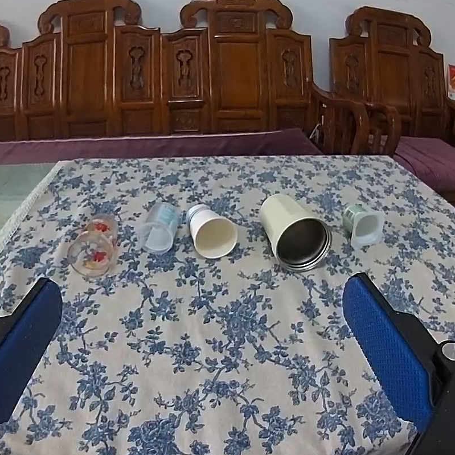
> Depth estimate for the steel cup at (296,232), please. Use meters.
about 0.526m
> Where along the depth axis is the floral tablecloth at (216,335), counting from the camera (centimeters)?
about 40.3cm
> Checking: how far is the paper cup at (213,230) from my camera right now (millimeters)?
about 547mm
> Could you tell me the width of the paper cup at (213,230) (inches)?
about 3.5in
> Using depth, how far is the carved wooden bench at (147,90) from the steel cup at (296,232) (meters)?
about 1.222m
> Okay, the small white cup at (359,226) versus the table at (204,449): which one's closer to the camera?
the table
